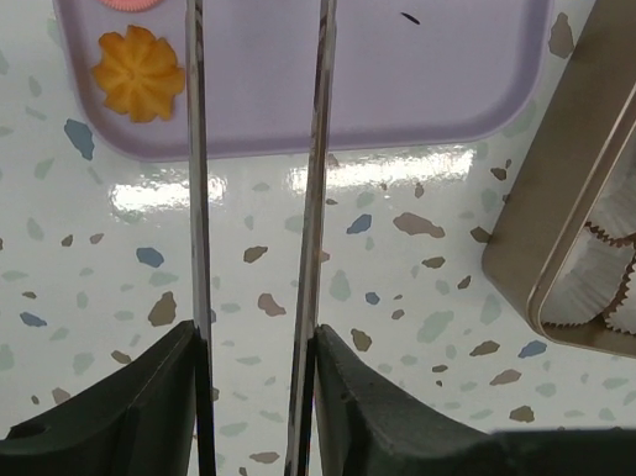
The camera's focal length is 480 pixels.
Question: Compute the norm of the vector from the orange cookie near column 138, row 74 to the lilac tray near column 445, row 78. Report lengths in centimeters.
Answer: 14.7 centimeters

Question: What's the minimum gripper opening that fits around the orange cookie near column 138, row 74, in centimeters?
Answer: 3.8 centimeters

